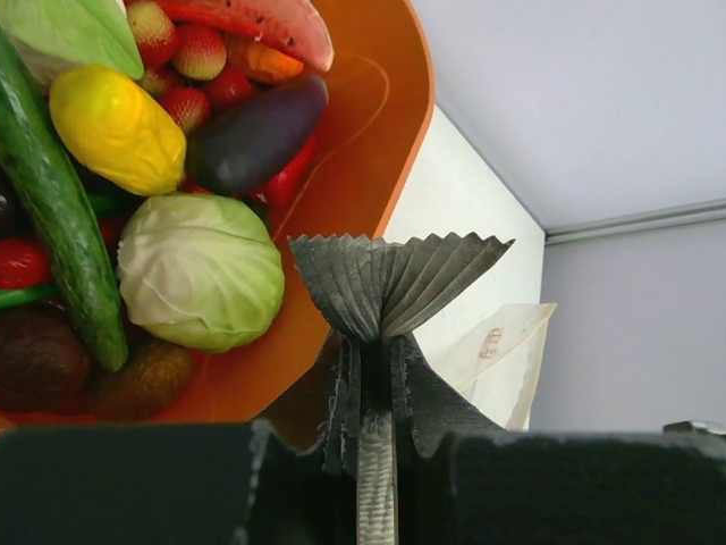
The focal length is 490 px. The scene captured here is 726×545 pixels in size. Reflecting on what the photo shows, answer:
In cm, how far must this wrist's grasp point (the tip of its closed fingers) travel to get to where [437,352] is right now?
49.7

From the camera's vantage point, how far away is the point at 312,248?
0.121m

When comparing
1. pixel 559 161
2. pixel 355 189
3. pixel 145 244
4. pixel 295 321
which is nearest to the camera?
pixel 145 244

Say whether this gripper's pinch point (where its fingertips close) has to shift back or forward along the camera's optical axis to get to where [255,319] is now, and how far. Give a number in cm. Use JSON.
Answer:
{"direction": "forward", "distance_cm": 13.8}

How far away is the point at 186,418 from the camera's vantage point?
0.986 ft

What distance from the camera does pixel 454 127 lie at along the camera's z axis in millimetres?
760

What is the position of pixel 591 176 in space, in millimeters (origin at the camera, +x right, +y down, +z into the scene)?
(392, -165, 825)

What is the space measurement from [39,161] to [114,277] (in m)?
0.069

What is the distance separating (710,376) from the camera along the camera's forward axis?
28.21 inches

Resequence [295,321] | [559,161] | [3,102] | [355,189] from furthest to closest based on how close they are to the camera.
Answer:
[559,161]
[355,189]
[295,321]
[3,102]

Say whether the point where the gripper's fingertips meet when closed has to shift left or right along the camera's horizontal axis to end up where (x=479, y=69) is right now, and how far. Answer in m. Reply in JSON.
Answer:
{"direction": "right", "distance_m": 0.156}

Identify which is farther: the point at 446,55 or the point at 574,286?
the point at 574,286

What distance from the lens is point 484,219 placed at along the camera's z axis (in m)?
0.791

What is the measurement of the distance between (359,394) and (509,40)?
651 mm

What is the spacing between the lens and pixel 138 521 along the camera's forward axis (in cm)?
3.0

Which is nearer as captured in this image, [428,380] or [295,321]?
[428,380]

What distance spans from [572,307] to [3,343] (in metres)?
0.867

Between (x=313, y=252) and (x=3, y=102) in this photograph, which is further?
(x=3, y=102)

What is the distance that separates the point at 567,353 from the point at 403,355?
844 mm

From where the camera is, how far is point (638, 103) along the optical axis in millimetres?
673

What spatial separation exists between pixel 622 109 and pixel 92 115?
0.696 m

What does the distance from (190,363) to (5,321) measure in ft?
0.333

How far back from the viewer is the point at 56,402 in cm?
26.4

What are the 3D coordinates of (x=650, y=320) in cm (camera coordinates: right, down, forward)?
(48.7, 8.1, 80.6)

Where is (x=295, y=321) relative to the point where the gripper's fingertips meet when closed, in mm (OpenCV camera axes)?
(-47, 11, 159)

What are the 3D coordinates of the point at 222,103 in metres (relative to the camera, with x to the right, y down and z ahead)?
(-0.098, -0.118, 0.349)

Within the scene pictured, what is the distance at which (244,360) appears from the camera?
31.1 cm
